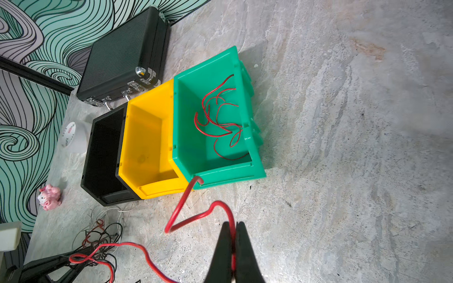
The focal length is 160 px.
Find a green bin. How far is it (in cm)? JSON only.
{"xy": [195, 157], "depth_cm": 26.3}
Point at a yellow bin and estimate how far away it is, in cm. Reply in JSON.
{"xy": [148, 170], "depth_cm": 31.4}
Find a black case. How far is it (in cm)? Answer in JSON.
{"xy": [132, 46], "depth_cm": 40.5}
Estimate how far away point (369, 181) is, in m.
0.19
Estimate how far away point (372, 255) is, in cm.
17.5
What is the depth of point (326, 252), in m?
0.19
